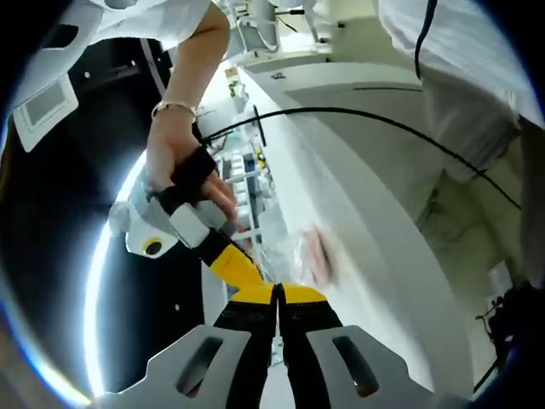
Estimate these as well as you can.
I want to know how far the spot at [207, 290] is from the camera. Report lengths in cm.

317.9

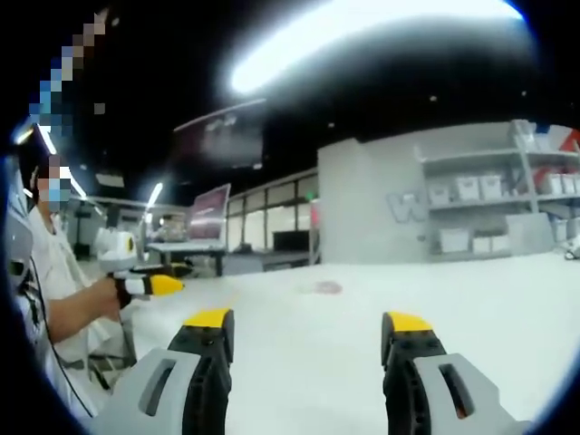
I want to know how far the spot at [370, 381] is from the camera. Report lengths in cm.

13.7

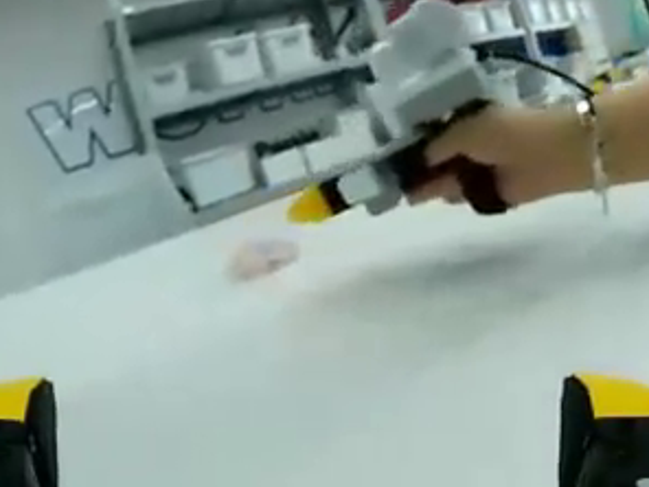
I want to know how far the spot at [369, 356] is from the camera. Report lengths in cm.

26.8

